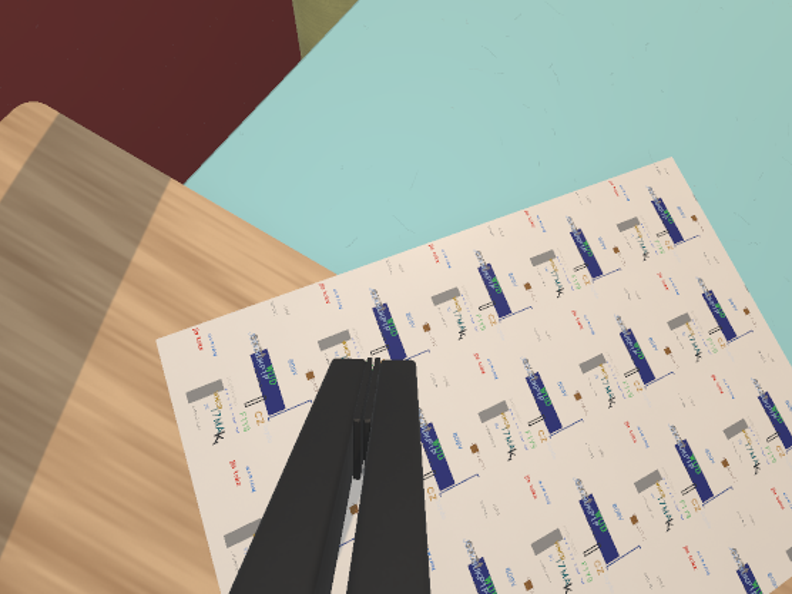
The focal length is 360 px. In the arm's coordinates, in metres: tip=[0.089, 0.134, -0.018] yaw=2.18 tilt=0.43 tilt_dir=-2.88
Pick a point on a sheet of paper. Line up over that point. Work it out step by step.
Sheet of paper: pixel (542, 403)
Going straight down, the gripper lands at: (367, 370)
Error right in the picture ≈ 0.085 m
Error up in the picture ≈ -0.014 m
Picture right, in the arm's axes = (cos(yaw), sin(yaw)) = (cos(2.18), sin(2.18)) = (-0.572, 0.820)
Picture up, in the arm's axes = (-sin(yaw), cos(yaw)) = (-0.820, -0.572)
Move = error right · picture right + error up · picture up = 0.085 · (-0.572, 0.820) + (-0.014) · (-0.820, -0.572) = (-0.037, 0.078) m
Goal = tip + move = (0.089, 0.134) + (-0.037, 0.078) = (0.052, 0.212) m
Distance to move = √((-0.037)² + 0.078²) = 0.086 m
Already lined up (within 0.02 m)? 0.086 ≥ 0.02, so no
